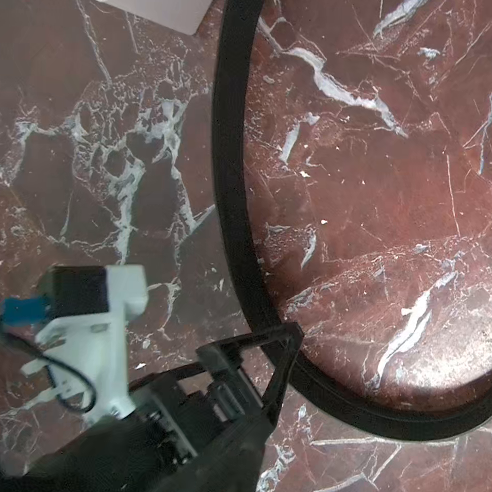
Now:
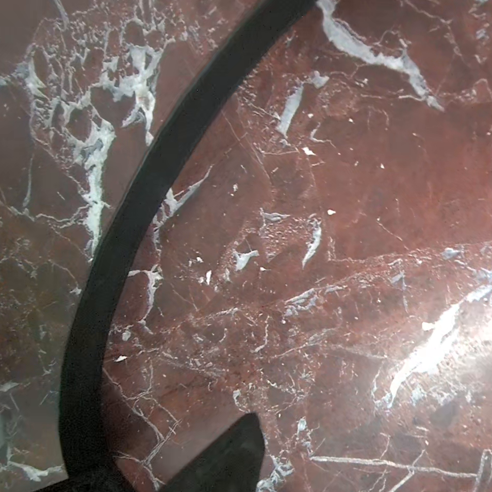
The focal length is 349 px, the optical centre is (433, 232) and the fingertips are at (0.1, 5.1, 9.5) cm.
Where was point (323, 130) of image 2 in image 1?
[316, 157]
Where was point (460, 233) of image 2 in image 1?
[426, 231]
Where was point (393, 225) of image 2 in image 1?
[373, 228]
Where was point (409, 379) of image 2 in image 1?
[393, 360]
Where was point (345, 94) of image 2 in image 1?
[333, 128]
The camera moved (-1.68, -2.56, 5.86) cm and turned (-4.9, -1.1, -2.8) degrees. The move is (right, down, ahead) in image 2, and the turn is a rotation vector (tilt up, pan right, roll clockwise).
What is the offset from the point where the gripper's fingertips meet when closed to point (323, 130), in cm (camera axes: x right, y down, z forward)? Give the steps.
Same point in image 1: (316, 157)
Lens distortion: small
With the camera's turn undone = (316, 157) rotated by (4.9, 1.1, 2.8) degrees = (325, 120)
Shift in y = 120 - 130 = -10 px
Pixels from centre = 120 - 232 = -112 px
Depth = (focal length × move down - pixels from centre × move ahead) / shift = (349 × (-2.56) - (-112) × 5.86) / (-10) = (-893.44 - (-656.32)) / (-10) = -237.12 / (-10) = 23.7 cm
Right of the camera ≈ -7.5 cm
Down from the camera ≈ -6.4 cm
Offset = (right, down, depth) - fingertips = (-7.5, -6.4, 23.7) - (0.1, 5.1, 9.5) = (-7.6, -11.5, 14.2) cm
Between the fingers? no
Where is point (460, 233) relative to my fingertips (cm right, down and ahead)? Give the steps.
Same point in image 1: (426, 231)
Lens distortion: small
With the camera's turn undone = (426, 231) rotated by (4.9, 1.1, 2.8) degrees = (433, 201)
Shift in y = 201 - 233 = -32 px
Pixels from centre = 201 - 232 = -31 px
Depth = (focal length × move down - pixels from centre × move ahead) / shift = (349 × (-2.56) - (-31) × 5.86) / (-32) = (-893.44 - (-181.66)) / (-32) = -711.78 / (-32) = 22.2 cm
Right of the camera = (x - centre x) × depth / focal length = (460 - 433) × 22.2 / 349 = 1.7 cm
Down from the camera = (y - centre y) × depth / focal length = (233 - 232) × 22.2 / 349 = 0.1 cm
Offset = (right, down, depth) - fingertips = (1.7, 0.1, 22.2) - (0.1, 5.1, 9.5) = (1.6, -5.0, 12.7) cm
Between the fingers? no
